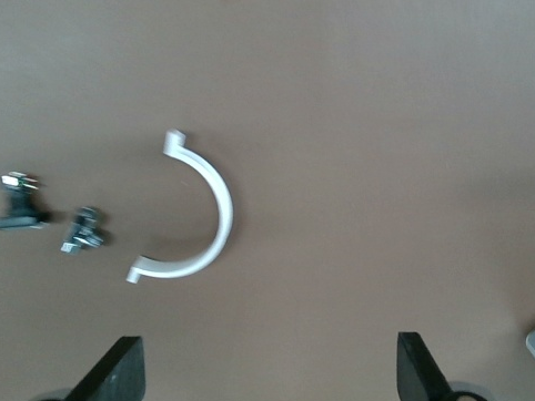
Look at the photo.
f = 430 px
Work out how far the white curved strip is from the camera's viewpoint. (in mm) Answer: Approx. 522 mm
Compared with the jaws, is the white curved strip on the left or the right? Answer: Left
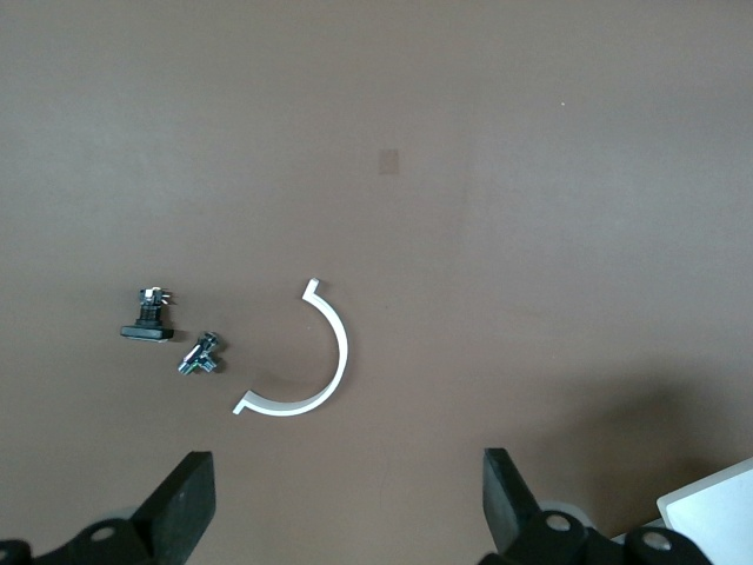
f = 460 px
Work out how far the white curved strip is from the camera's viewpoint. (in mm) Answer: Approx. 566 mm
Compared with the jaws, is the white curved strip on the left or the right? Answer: Left
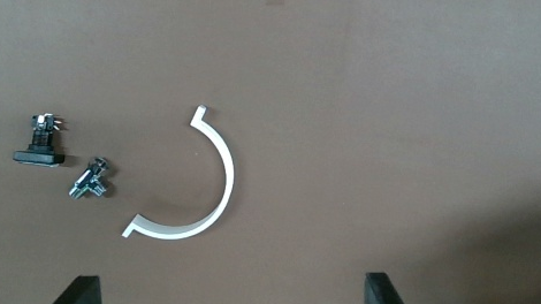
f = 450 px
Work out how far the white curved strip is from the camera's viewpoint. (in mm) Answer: Approx. 568 mm
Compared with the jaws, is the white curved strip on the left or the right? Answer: Left
